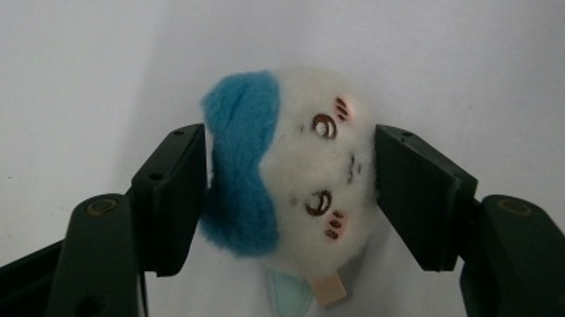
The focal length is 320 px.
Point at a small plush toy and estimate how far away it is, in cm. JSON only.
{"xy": [288, 208], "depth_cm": 7.8}
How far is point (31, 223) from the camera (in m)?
0.135
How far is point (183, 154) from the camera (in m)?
0.079
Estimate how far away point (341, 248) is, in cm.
8.5
